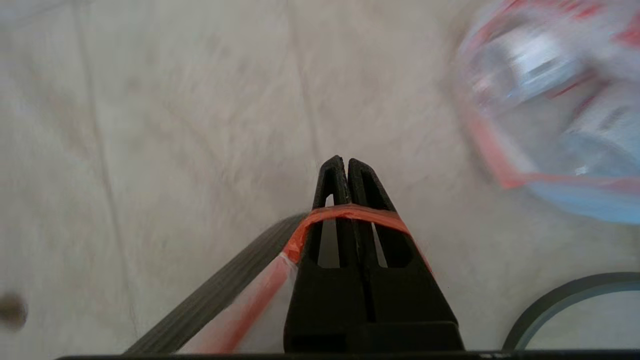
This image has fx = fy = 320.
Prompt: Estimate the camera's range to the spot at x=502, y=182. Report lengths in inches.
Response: 11.2 in

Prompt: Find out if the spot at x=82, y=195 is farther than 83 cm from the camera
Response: No

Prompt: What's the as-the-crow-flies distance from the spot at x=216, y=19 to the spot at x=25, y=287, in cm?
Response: 49.5 cm

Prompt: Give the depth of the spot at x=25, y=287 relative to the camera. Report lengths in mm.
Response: 488 mm

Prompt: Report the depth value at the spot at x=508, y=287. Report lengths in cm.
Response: 33.7 cm

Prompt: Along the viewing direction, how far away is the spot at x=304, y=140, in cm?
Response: 37.5 cm

